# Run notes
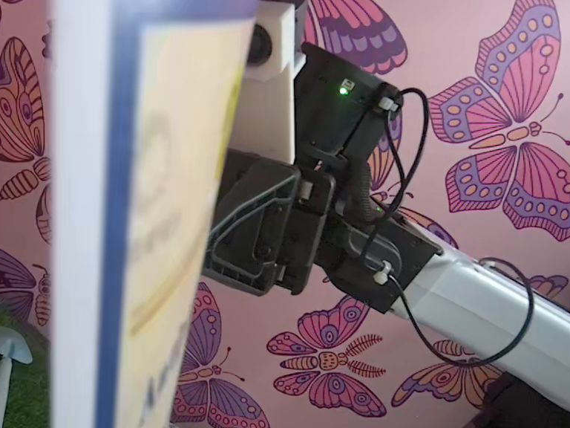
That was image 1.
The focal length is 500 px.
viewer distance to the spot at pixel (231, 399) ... 835 millimetres
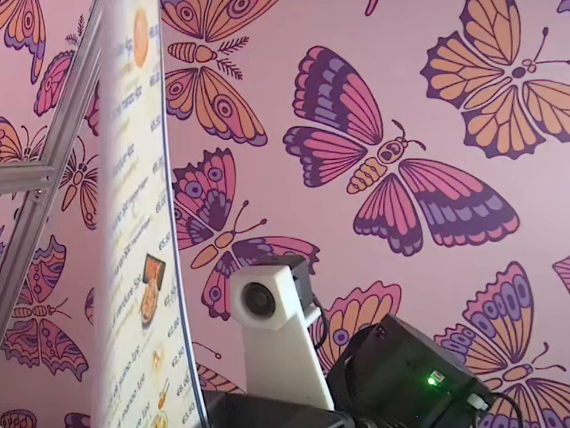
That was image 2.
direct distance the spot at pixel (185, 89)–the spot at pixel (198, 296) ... 287 millimetres
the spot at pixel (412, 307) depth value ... 759 millimetres
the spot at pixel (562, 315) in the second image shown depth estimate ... 761 millimetres
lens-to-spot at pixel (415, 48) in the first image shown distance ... 711 millimetres
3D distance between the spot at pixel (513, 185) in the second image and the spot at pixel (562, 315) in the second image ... 156 millimetres
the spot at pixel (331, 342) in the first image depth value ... 827 millimetres
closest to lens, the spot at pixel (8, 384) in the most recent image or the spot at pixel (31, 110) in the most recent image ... the spot at pixel (31, 110) in the most recent image
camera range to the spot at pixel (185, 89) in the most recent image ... 726 millimetres
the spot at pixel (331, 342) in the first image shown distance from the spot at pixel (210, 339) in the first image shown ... 178 millimetres
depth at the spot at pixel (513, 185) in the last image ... 748 millimetres
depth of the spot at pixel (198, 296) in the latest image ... 749 millimetres
